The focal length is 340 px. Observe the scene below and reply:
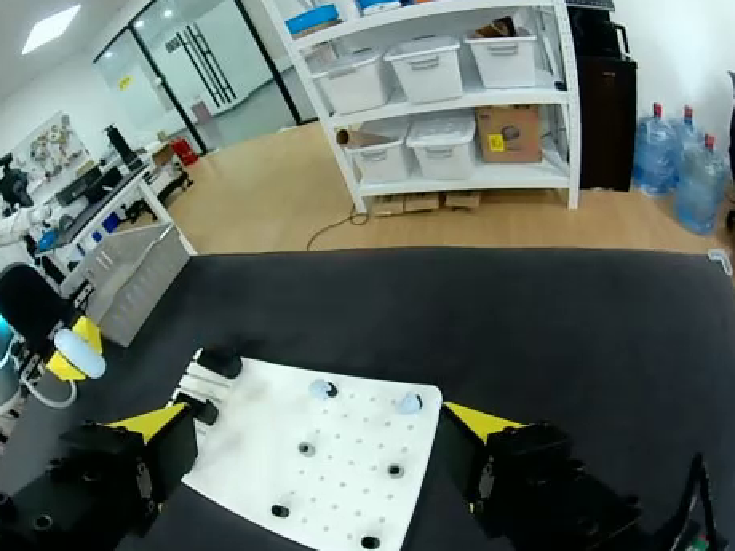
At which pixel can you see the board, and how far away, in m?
[339, 494], 0.225 m

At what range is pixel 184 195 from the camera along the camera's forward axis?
3234mm

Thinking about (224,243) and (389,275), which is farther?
(224,243)

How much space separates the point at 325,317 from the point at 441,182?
1.372 m

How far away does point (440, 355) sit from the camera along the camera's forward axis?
0.992 ft

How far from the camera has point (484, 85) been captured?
3.951 ft

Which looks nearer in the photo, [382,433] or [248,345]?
[382,433]

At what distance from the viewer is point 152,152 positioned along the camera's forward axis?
3.575 m

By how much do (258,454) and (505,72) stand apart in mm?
1477

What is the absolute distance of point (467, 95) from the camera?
1209 mm

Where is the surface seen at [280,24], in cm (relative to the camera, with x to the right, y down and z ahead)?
(-33.5, -110.2, 113.7)

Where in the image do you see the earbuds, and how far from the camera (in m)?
(320, 388), 0.300 m

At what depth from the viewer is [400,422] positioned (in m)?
0.260

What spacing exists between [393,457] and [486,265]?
0.224m

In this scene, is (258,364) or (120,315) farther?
(120,315)

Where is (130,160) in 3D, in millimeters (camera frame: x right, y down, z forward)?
(-2536, -1314, 2874)

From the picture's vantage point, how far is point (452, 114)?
60.92 inches

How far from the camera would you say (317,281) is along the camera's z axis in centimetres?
42.3

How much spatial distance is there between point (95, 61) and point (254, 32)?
9.157 ft
